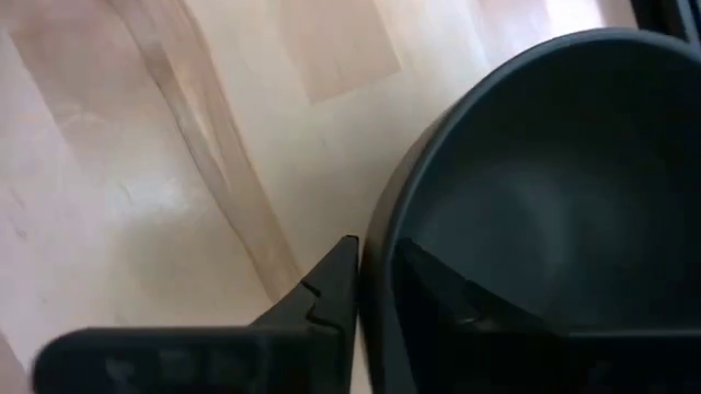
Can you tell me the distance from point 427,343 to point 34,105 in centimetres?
18.1

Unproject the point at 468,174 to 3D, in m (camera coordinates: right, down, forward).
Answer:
(0.048, -0.008, 0.141)

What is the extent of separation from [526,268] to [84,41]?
0.217 m

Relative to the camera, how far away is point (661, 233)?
0.151m

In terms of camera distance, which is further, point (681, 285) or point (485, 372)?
point (681, 285)

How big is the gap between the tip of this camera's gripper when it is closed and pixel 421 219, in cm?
3.4

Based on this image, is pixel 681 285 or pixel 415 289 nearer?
pixel 415 289

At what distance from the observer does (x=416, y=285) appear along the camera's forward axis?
78mm

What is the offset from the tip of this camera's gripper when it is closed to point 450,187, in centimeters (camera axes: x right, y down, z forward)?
(3.0, -2.1, 3.1)

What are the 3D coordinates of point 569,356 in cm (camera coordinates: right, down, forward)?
(2.3, 1.6, 3.6)

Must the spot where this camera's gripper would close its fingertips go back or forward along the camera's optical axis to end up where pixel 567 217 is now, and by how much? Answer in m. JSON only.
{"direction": "forward", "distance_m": 0.050}

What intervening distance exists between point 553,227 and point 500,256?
1.18 inches

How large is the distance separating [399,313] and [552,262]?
0.330 ft

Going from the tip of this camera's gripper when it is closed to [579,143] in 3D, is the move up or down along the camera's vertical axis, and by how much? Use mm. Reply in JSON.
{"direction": "up", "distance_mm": 40}

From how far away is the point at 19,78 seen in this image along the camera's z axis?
0.481 ft

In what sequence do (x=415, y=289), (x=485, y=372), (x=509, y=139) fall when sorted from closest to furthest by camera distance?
(x=485, y=372)
(x=415, y=289)
(x=509, y=139)

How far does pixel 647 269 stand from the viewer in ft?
0.502

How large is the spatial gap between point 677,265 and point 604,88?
0.086 meters

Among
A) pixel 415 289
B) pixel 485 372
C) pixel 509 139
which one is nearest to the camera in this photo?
pixel 485 372

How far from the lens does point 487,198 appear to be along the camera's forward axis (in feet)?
0.486

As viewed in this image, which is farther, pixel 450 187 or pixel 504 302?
pixel 450 187

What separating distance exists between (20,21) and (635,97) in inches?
9.57

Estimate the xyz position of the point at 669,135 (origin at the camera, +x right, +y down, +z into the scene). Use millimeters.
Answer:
(123, -23, 134)

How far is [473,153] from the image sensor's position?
0.449 ft

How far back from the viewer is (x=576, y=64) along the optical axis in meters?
0.114

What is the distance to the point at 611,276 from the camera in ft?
0.519

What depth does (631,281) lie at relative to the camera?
156mm
